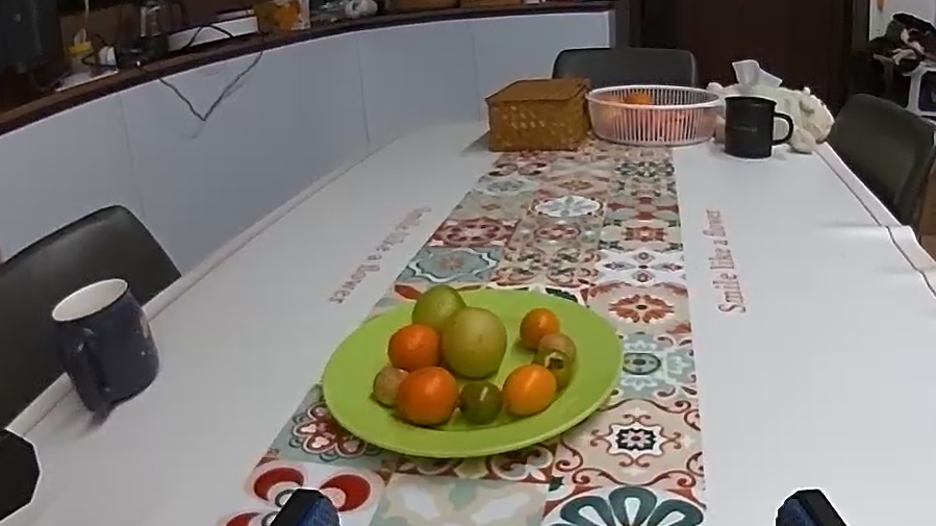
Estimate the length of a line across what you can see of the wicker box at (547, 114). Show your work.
Real size: about 17.1 cm
Edges: (489, 116), (587, 113)
Size in the image = sqrt((587 - 489)^2 + (116 - 113)^2) = 98 px
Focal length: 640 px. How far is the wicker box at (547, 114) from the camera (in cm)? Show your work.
Depth = focal length * real size / size in the image = 640 * 17.1 / 98 = 111.7 cm
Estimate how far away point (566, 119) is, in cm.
106.0
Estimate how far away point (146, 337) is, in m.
0.470
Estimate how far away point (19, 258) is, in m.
0.521
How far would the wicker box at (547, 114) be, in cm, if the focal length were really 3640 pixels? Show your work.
Depth = focal length * real size / size in the image = 3640 * 17.1 / 98 = 635.1 cm
